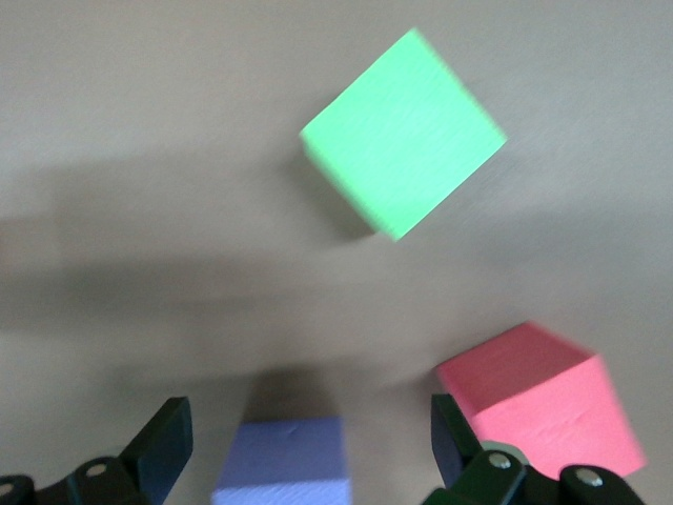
[request] Along the direction of approach, how far does the red block @ [542, 404] lie ahead of the tips, in m?
[reply] 0.016 m
[request] does the tool need to go right to center on the red block @ [542, 404]
A: Yes
B: No
[reply] A: Yes
[request] Determine the displacement, expressed in the gripper frame, that brings the fingertips to the purple block @ [283, 460].
A: left 0.016 m, down 0.044 m, forward 0.029 m
B: left 0.016 m, up 0.044 m, forward 0.029 m
[reply] A: left 0.016 m, down 0.044 m, forward 0.029 m
[request] How far away from the fingertips is the green block @ [404, 133]?
A: 0.115 m
B: 0.054 m
[reply] A: 0.115 m
